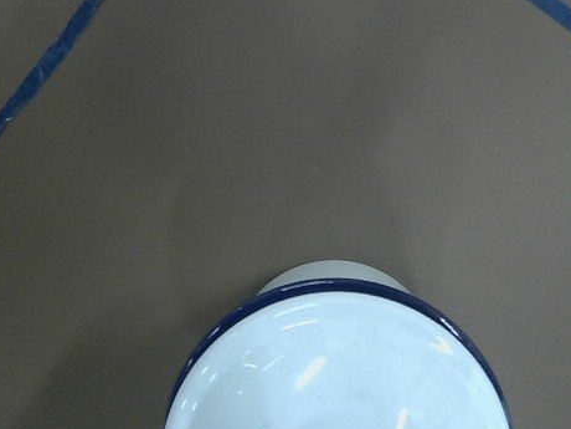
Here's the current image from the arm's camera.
1. Depth estimate for the white lid at 335,399, please. Measure in cm. Return JSON.
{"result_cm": 16.1}
2. Depth estimate for the spot at 286,18, please. Measure in cm. Return JSON.
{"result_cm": 27.7}
3. Depth estimate for the spot at 286,272, please. Measure in cm. Return JSON.
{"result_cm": 27.5}
4. Depth estimate for the spot at 430,92, please. Measure in cm. Return JSON.
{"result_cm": 27.4}
5. Depth estimate for the spot at 380,321, please. Measure in cm. Return JSON.
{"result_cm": 16.7}
6. Depth estimate for the spot at 283,290, please. Measure in cm. Return JSON.
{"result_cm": 17.2}
7. What's the distance to the spot at 513,250 from the camera position? Measure in cm. Return JSON.
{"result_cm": 27.2}
8. What distance separates the spot at 478,326 from the camera? Measure in cm. Return JSON.
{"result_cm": 27.3}
